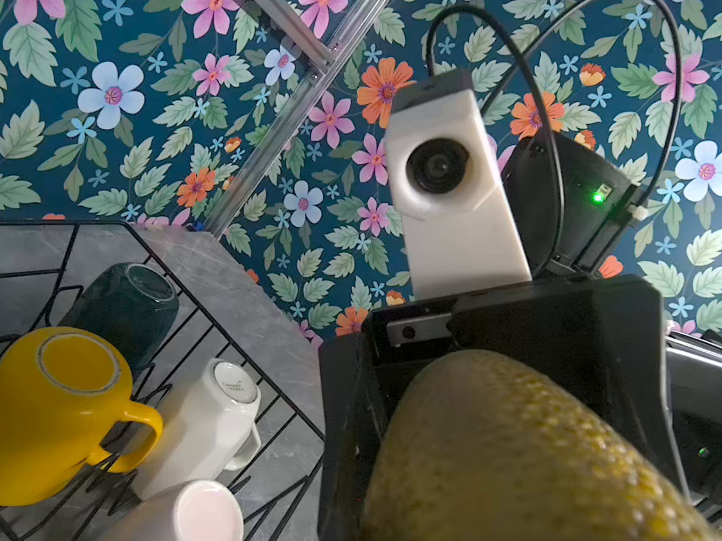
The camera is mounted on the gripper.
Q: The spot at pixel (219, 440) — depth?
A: That's 344 millimetres.
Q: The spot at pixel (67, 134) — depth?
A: That's 530 millimetres.
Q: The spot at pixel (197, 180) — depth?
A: That's 788 millimetres.
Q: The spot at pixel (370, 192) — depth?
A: That's 858 millimetres.
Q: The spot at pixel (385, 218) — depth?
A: That's 854 millimetres.
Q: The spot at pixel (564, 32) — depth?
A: That's 735 millimetres.
